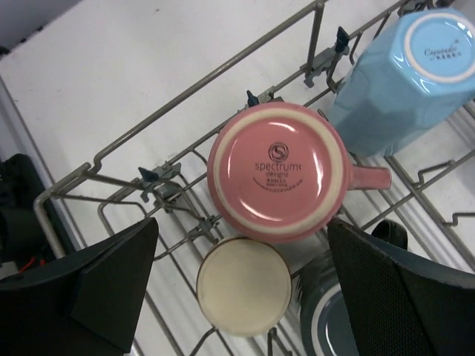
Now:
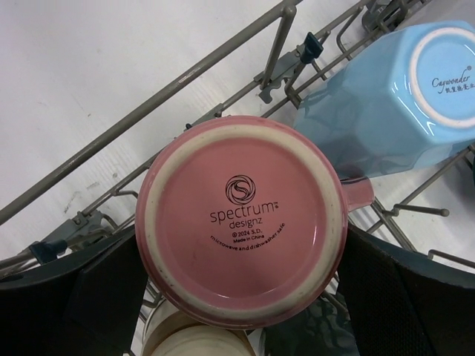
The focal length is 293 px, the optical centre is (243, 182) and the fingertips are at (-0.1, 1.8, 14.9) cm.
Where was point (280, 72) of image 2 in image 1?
[321, 62]
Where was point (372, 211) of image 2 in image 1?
[403, 185]
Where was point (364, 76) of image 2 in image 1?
[373, 53]
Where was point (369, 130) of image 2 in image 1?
[378, 92]
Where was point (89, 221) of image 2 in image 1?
[172, 168]
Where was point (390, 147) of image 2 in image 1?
[395, 104]
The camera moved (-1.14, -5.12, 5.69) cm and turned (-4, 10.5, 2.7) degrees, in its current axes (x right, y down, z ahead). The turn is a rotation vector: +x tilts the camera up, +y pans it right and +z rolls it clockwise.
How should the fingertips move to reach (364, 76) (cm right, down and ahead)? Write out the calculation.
Match in image 1: (373, 53)
Lens distortion: small
Corrected for the turn = (373, 53) rotated by (4, -10.5, -2.7) degrees = (310, 32)
Shift in x = 310 - 364 = -54 px
Pixels from centre = 310 - 243 = 67 px
Depth = (focal length * move right - pixels from centre * move ahead) / shift = (293 * (-1.14) - 67 * 5.69) / (-54) = (-334.02 - 381.23) / (-54) = -715.25 / (-54) = 13.2 cm
Right of the camera = (x - centre x) * depth / focal length = (364 - 243) * 13.2 / 293 = 5.5 cm
Down from the camera = (y - centre y) * depth / focal length = (76 - 182) * 13.2 / 293 = -4.8 cm
Offset = (right, down, depth) - fingertips = (5.5, -4.8, 13.2) - (-0.1, 1.8, 14.9) = (5.6, -6.6, -1.7) cm
Would closing now pinch that exact spot? no
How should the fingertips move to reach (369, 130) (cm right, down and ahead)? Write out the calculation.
Match in image 1: (378, 92)
Lens distortion: small
Corrected for the turn = (378, 92) rotated by (4, -10.5, -2.7) degrees = (315, 71)
Shift in y = 71 - 130 = -59 px
Pixels from centre = 71 - 182 = -111 px
Depth = (focal length * move down - pixels from centre * move ahead) / shift = (293 * (-5.12) - (-111) * 5.69) / (-59) = (-1500.16 - (-631.59)) / (-59) = -868.57 / (-59) = 14.7 cm
Right of the camera = (x - centre x) * depth / focal length = (369 - 243) * 14.7 / 293 = 6.3 cm
Down from the camera = (y - centre y) * depth / focal length = (130 - 182) * 14.7 / 293 = -2.6 cm
Offset = (right, down, depth) - fingertips = (6.3, -2.6, 14.7) - (-0.1, 1.8, 14.9) = (6.4, -4.4, -0.2) cm
Would closing now pinch that exact spot? no
